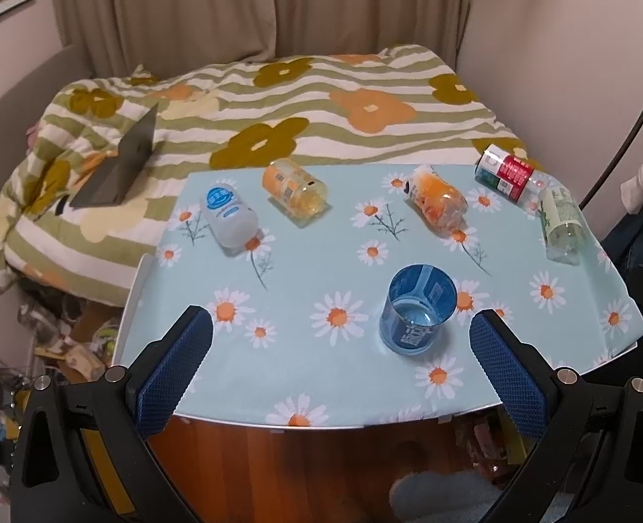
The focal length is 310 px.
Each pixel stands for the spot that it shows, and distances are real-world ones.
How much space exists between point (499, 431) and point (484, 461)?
11.5 centimetres

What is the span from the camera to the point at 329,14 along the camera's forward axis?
1.144 metres

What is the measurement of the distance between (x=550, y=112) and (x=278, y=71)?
1.116 metres

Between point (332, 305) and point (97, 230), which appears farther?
point (97, 230)

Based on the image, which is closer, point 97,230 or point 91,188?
point 97,230

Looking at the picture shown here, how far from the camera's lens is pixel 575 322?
30.7 centimetres

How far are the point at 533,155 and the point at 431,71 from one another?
0.570 metres

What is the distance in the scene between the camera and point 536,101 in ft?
2.584

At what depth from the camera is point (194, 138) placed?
2.931ft

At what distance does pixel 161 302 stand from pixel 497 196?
0.533m

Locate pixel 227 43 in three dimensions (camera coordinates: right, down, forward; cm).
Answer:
(-48.8, -104.2, 116.9)

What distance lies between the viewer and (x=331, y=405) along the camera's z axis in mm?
290

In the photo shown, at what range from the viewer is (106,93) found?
94.4cm

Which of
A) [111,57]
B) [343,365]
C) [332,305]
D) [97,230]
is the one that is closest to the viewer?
[343,365]

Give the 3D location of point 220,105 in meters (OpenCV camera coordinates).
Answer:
(-0.394, -0.573, 0.997)

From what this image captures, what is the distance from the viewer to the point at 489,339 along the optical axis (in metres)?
0.093

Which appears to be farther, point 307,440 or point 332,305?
point 307,440

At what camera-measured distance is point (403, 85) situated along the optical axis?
1025mm

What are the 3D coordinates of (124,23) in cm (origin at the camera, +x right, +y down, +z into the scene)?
(-109.1, -119.0, 98.4)

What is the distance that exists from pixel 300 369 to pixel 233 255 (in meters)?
0.179

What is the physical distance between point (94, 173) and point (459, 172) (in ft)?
3.603

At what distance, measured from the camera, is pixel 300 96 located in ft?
3.057

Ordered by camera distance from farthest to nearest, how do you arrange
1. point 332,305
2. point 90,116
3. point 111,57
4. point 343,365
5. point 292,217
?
point 111,57 > point 90,116 > point 292,217 > point 332,305 > point 343,365
